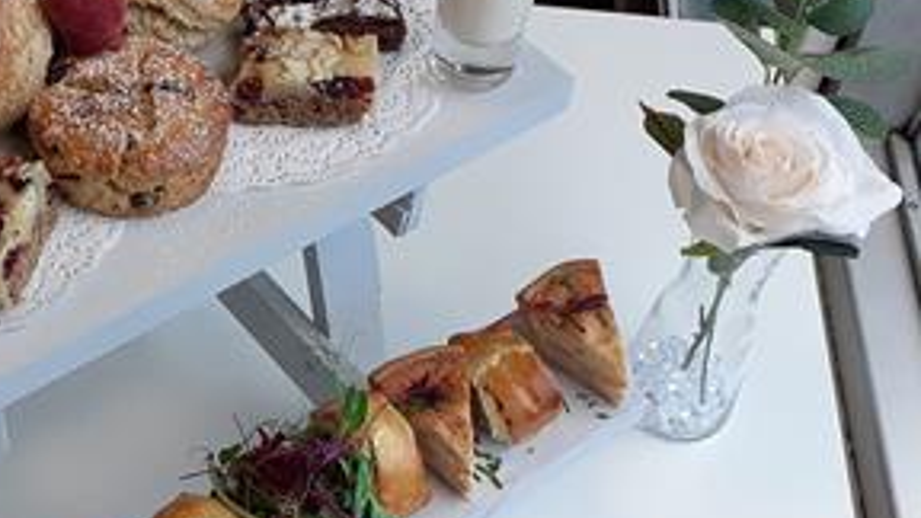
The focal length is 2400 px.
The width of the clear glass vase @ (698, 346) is 4.6 cm.
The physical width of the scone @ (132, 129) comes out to 7.1 cm.
